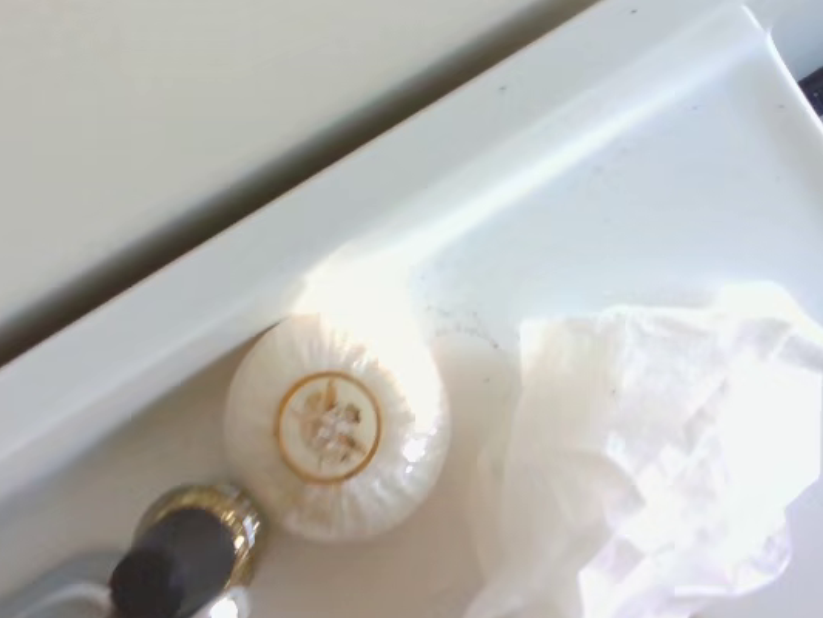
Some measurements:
A grasp on the small round wrapped soap seen at (338, 425) requires a jaw opening of about 2.4 in.
From the lens, the small round wrapped soap seen at (338, 425) is about 9.7 in away.
The z-distance from the camera to the tissue seen at (660, 465) is 9.3 in.
A string stretched from the tissue seen at (660, 465) to the small round wrapped soap seen at (338, 425) would measure 3.3 in.
